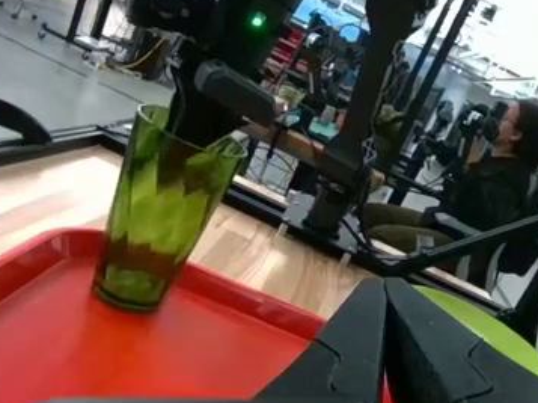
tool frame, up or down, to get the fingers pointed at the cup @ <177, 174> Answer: Down.
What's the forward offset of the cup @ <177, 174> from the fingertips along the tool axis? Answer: About 26 cm.
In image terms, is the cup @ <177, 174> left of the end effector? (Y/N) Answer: Y.
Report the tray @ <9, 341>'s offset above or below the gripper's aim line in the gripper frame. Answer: 13 cm down.
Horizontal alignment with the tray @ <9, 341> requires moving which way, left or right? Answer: Left.
